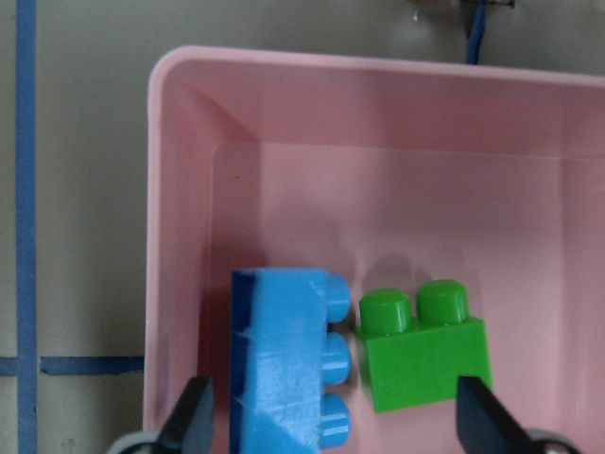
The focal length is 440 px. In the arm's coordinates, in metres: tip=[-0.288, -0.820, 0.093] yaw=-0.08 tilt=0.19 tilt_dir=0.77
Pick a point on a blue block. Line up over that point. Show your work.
Blue block: pixel (286, 357)
Where the gripper would land: (321, 355)
Offset right in the image ≈ -0.016 m
Offset up in the image ≈ 0.000 m
Image right, in the arm's axes = (cos(yaw), sin(yaw)) = (cos(-0.08), sin(-0.08)) = (0.997, -0.080)
Image up, in the arm's axes = (-sin(yaw), cos(yaw)) = (0.080, 0.997)
Move = offset right · image right + offset up · image up = -0.016 · (0.997, -0.080) + 0.000 · (0.080, 0.997) = (-0.016, 0.001) m
Target = tip + move = (-0.288, -0.820) + (-0.016, 0.001) = (-0.304, -0.819) m
Length of the move = √((-0.016)² + 0.001²) = 0.016 m
Lined up to begin with (within 0.02 m)? 0.016 < 0.02, so yes
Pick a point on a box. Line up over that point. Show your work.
Box: pixel (381, 172)
Where the gripper would land: (321, 355)
Offset right in the image ≈ 0.044 m
Offset up in the image ≈ 0.091 m
Image right, in the arm's axes = (cos(yaw), sin(yaw)) = (cos(-0.08), sin(-0.08)) = (0.997, -0.080)
Image up, in the arm's axes = (-sin(yaw), cos(yaw)) = (0.080, 0.997)
Move = offset right · image right + offset up · image up = 0.044 · (0.997, -0.080) + 0.091 · (0.080, 0.997) = (0.051, 0.087) m
Target = tip + move = (-0.288, -0.820) + (0.051, 0.087) = (-0.237, -0.733) m
Length of the move = √(0.051² + 0.087²) = 0.101 m
Lined up to begin with (within 0.02 m)? 0.101 ≥ 0.02, so no
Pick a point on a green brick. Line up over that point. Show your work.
Green brick: pixel (412, 358)
Where the gripper would land: (321, 355)
Offset right in the image ≈ 0.049 m
Offset up in the image ≈ -0.008 m
Image right, in the arm's axes = (cos(yaw), sin(yaw)) = (cos(-0.08), sin(-0.08)) = (0.997, -0.080)
Image up, in the arm's axes = (-sin(yaw), cos(yaw)) = (0.080, 0.997)
Move = offset right · image right + offset up · image up = 0.049 · (0.997, -0.080) + (-0.008) · (0.080, 0.997) = (0.048, -0.012) m
Target = tip + move = (-0.288, -0.820) + (0.048, -0.012) = (-0.240, -0.832) m
Length of the move = √(0.048² + (-0.012)²) = 0.049 m
Lined up to begin with (within 0.02 m)? 0.049 ≥ 0.02, so no
